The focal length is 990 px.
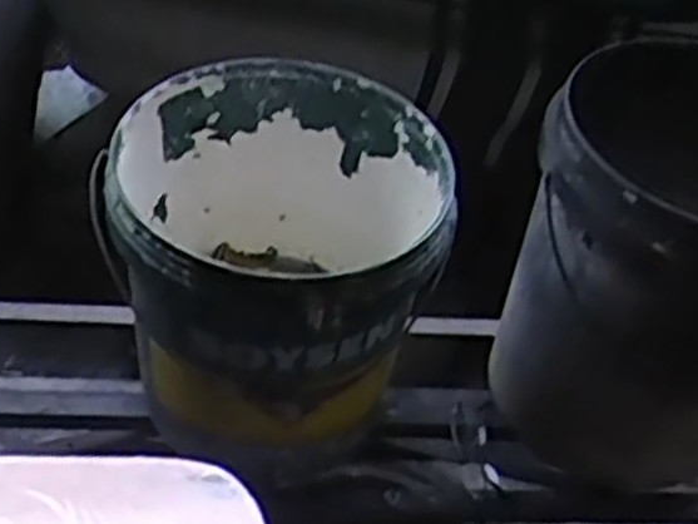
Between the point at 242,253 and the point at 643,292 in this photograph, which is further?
the point at 242,253

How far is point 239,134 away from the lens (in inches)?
39.07

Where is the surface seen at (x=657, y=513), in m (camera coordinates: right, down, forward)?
(0.302, 0.246, 0.988)

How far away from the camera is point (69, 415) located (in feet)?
3.40

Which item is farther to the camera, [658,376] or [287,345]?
[658,376]

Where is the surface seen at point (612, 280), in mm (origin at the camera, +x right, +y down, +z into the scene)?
(218, 15, 835)

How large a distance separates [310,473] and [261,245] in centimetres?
25.3

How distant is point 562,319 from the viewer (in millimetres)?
915

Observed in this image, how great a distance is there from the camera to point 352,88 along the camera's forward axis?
3.054 feet

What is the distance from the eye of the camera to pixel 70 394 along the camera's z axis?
1029mm

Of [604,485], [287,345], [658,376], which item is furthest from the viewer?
[604,485]

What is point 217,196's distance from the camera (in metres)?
1.03

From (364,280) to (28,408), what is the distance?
461 millimetres

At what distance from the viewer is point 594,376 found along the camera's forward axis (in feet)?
3.17

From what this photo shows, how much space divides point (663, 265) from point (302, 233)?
0.41 m

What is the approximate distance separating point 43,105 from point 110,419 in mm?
1252

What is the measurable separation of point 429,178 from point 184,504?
0.43m

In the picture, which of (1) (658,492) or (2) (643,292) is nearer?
(2) (643,292)

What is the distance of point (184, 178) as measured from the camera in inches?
39.78

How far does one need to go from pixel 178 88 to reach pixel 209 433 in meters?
0.32

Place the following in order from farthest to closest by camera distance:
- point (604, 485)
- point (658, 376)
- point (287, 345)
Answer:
point (604, 485) → point (658, 376) → point (287, 345)

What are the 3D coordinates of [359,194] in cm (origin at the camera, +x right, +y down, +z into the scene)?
(1.0, -6.8, 101.0)

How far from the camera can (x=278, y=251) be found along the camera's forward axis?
1089mm
